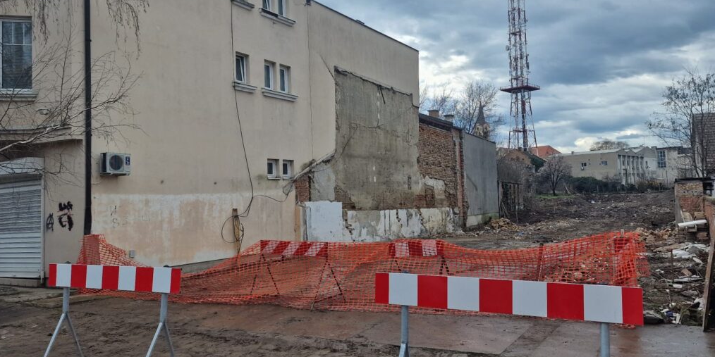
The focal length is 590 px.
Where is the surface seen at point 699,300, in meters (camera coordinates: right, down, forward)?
(4.38, 1.56, 7.37)

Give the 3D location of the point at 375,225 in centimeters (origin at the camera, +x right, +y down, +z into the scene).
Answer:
(66, 170, 2135)

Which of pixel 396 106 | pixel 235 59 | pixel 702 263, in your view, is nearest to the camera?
pixel 702 263

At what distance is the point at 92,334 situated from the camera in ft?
27.6

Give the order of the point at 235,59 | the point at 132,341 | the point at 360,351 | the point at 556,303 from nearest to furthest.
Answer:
the point at 556,303
the point at 360,351
the point at 132,341
the point at 235,59

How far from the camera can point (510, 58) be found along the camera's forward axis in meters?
61.5

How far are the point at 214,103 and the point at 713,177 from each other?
1946cm

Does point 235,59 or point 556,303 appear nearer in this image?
point 556,303

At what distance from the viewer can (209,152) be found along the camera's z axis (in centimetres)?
1499

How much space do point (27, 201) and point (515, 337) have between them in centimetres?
1120

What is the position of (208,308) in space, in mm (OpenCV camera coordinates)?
(-2423, 2113, 9808)

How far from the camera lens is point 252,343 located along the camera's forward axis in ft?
24.1

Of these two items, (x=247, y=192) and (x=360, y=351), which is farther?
(x=247, y=192)

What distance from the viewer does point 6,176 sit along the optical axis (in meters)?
13.4

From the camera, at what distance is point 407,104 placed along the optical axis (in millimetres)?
24094

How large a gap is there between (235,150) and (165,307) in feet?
34.4

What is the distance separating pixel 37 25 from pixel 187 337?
27.4ft

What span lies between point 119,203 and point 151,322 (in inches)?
182

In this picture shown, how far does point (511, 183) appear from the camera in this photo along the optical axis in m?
34.6

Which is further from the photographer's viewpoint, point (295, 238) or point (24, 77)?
point (295, 238)

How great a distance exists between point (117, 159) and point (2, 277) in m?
4.07

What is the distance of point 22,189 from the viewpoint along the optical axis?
43.9 ft

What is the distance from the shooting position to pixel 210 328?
27.2 feet
